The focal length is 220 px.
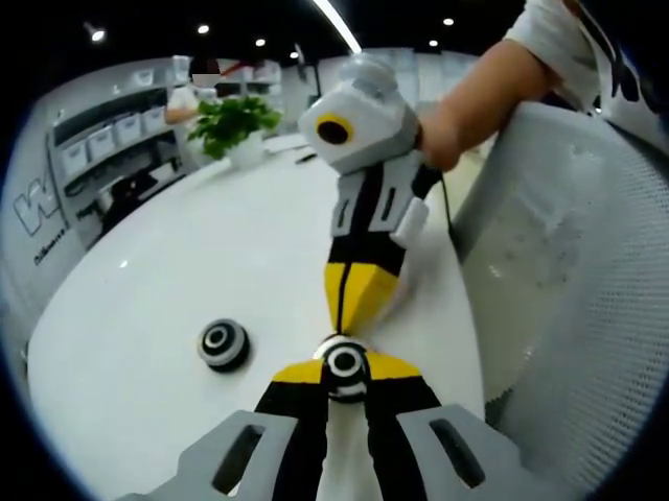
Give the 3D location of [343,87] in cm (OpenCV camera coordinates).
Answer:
(0.1, -11.3, 11.6)

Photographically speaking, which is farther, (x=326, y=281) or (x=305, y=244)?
(x=305, y=244)

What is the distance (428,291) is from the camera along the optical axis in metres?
0.18

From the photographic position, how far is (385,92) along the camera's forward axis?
0.12 meters

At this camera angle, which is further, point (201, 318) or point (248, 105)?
point (248, 105)

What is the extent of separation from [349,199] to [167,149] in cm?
309.7

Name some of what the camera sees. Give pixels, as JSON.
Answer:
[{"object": "black rubber ring", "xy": [345, 363]}]

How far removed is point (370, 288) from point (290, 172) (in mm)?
500

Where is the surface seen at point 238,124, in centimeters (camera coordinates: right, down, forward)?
(-35.0, -45.2, 60.2)

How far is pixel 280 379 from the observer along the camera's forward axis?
85mm

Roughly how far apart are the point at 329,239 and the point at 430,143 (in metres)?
0.15

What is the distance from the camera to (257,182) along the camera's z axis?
20.73 inches

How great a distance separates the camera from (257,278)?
0.22 metres

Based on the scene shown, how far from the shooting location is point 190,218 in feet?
1.32

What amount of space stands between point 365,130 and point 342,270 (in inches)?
3.81

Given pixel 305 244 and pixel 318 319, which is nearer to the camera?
pixel 318 319

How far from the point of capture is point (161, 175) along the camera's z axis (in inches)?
68.52

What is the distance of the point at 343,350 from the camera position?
129 mm
